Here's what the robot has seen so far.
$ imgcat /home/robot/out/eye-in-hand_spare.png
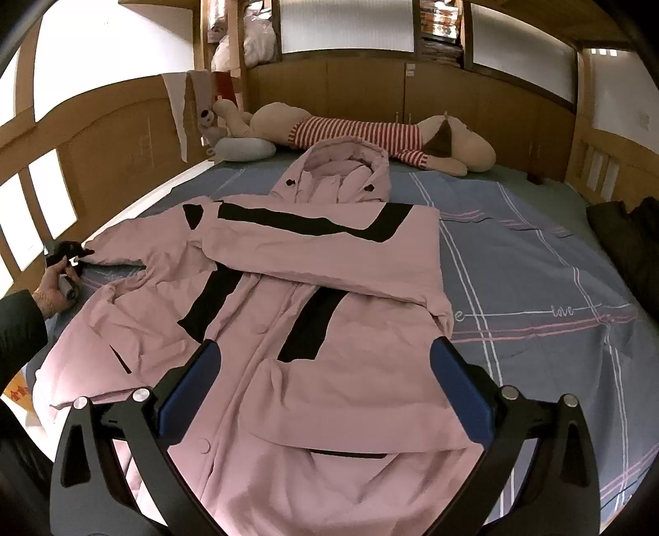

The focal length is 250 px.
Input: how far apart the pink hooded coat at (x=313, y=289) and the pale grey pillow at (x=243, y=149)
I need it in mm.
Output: 840 mm
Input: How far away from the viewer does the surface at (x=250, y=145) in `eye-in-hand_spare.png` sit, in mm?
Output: 914 mm
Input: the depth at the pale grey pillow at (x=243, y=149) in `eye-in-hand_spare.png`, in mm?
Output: 912 mm
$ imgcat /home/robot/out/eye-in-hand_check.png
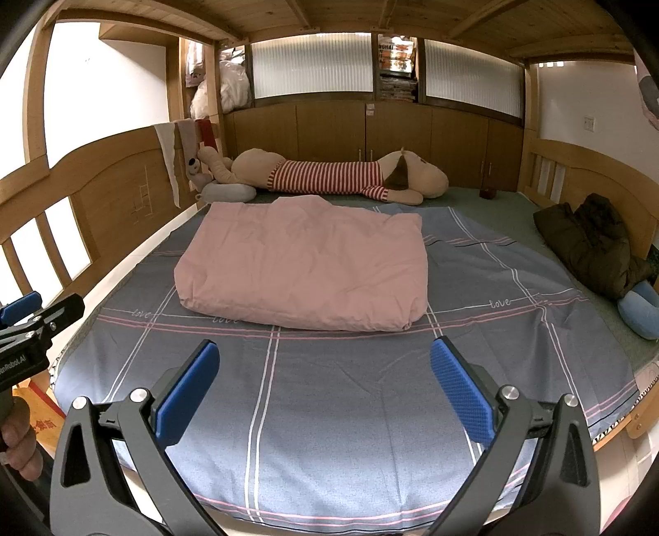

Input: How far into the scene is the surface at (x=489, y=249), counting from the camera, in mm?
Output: 694 mm
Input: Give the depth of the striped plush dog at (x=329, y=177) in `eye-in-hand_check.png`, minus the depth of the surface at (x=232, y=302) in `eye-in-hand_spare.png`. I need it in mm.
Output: 791 mm
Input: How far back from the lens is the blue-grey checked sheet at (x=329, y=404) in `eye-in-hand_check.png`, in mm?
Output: 342 mm
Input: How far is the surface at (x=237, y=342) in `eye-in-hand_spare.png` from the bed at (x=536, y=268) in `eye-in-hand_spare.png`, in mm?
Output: 541 mm
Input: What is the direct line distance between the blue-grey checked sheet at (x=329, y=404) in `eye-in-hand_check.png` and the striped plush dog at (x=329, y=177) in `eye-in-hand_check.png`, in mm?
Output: 981 mm
